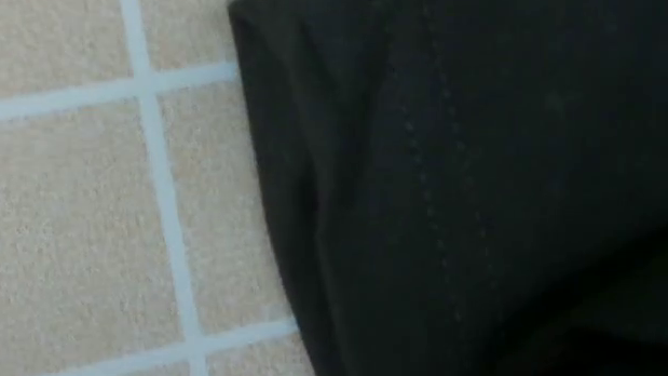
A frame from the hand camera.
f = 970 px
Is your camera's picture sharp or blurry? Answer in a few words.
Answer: Blurry and rather dim
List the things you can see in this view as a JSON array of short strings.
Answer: ["dark stitched fabric", "beige surface with a pale grid of lines"]
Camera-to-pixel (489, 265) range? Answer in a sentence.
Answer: In camera coordinates, pixel (489, 265) has a depth of 0.141 metres.
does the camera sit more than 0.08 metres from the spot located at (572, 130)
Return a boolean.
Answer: True
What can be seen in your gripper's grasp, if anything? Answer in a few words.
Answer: Can't tell; no gripper is visible
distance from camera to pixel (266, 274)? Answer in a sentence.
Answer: Looking through the camera, pixel (266, 274) is about 0.141 metres away.
